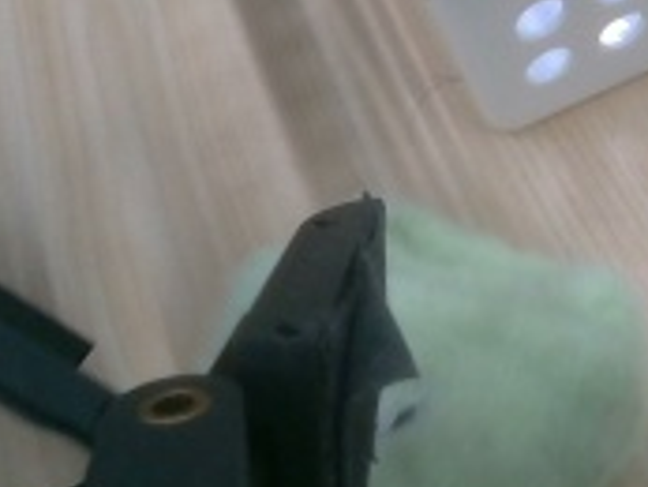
> Depth to point (290, 211), please. I need it in inches. Round it. Number only.
7
> Depth check: is point (601, 327) in front of point (297, 69) from the camera's point of view?
yes
> I want to know how far point (601, 327) is from point (290, 211). I need it in inches. Round it. Number only.
3
